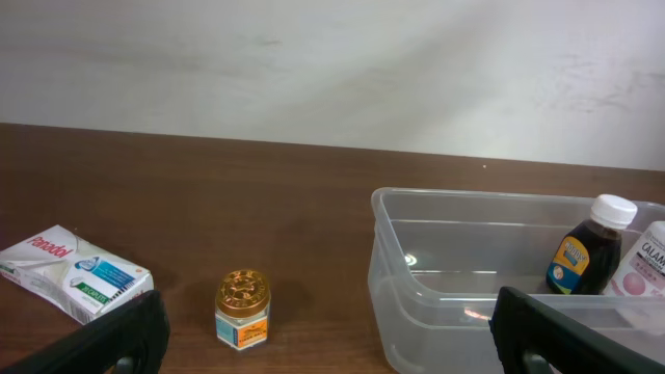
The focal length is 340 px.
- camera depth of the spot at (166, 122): 58.6 cm.
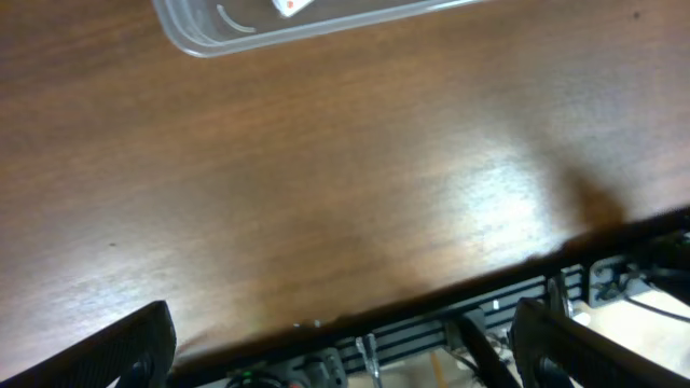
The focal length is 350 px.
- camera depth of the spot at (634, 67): 34.2 cm.
